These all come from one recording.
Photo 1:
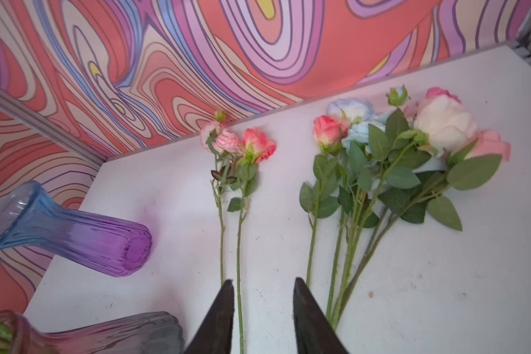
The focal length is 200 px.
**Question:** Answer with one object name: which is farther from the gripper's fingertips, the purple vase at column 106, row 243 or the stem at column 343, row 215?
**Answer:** the purple vase

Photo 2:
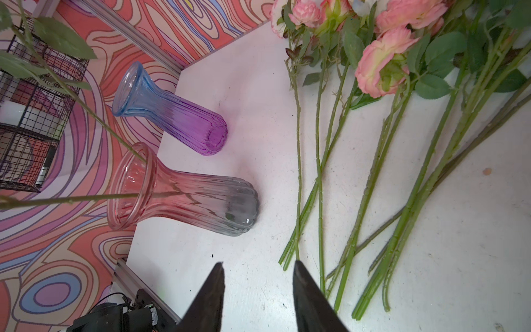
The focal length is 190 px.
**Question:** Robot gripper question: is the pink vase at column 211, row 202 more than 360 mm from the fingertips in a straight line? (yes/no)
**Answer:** no

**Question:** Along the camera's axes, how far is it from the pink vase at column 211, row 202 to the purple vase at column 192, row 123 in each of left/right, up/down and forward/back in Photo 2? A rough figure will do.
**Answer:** left: 67 mm / up: 135 mm / forward: 119 mm

